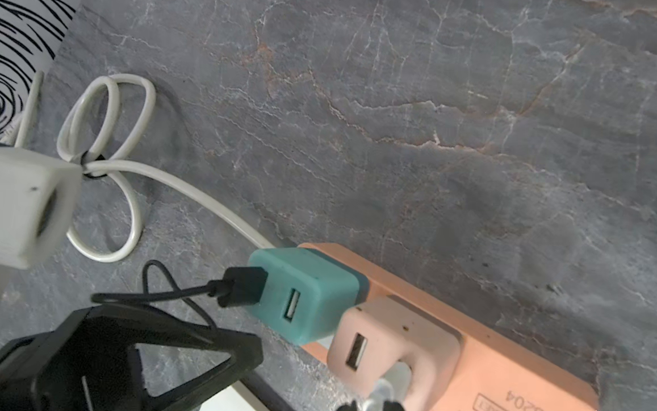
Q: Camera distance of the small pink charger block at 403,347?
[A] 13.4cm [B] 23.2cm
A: A
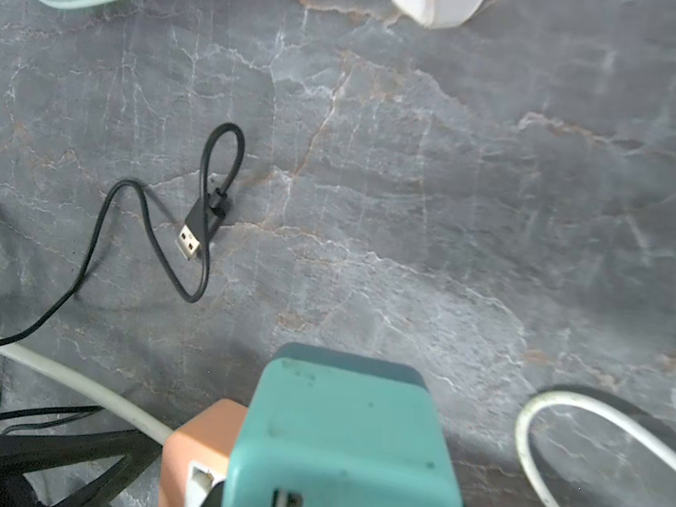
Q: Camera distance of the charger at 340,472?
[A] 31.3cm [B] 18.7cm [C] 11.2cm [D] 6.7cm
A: D
